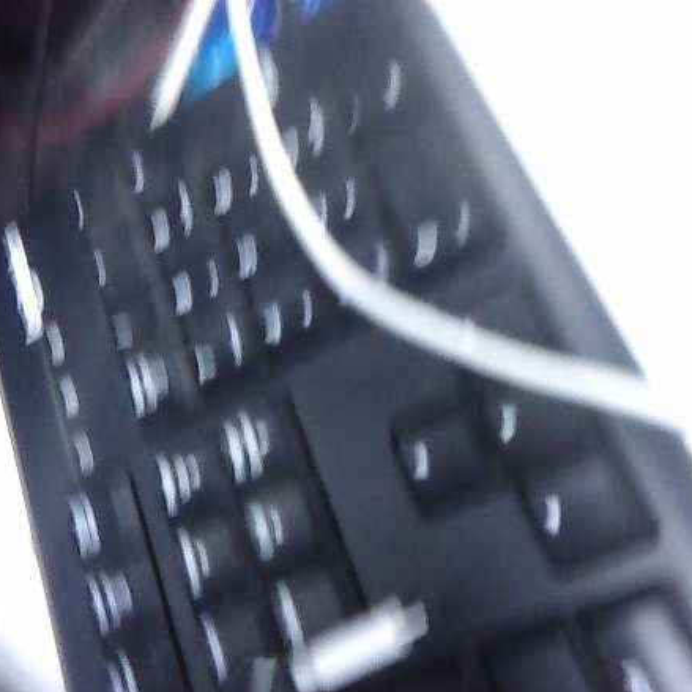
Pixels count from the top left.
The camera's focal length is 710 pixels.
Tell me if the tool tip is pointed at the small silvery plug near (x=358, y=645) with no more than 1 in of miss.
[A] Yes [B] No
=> B
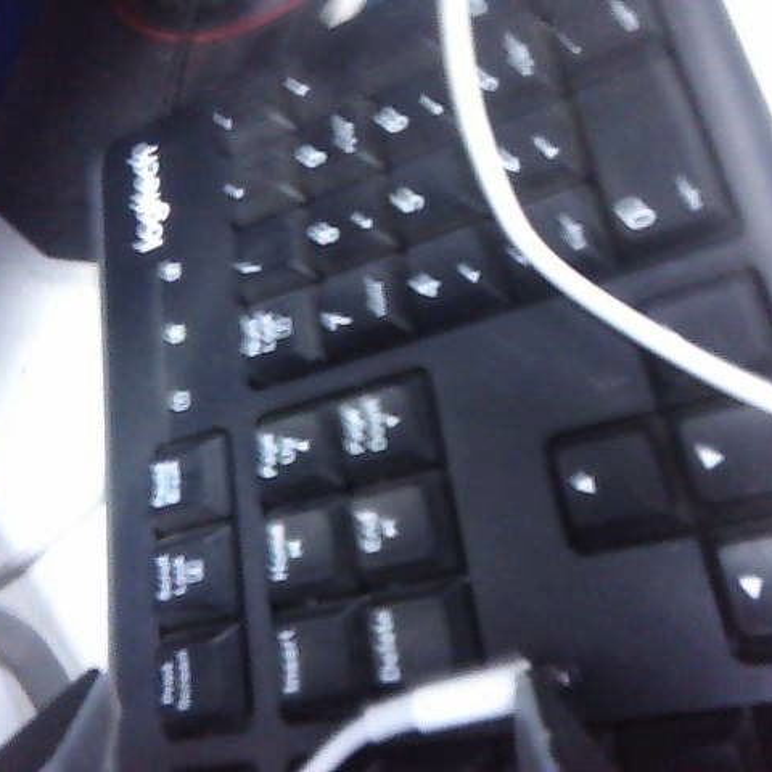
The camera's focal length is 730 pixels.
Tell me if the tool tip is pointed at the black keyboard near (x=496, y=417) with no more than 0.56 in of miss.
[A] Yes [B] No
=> B
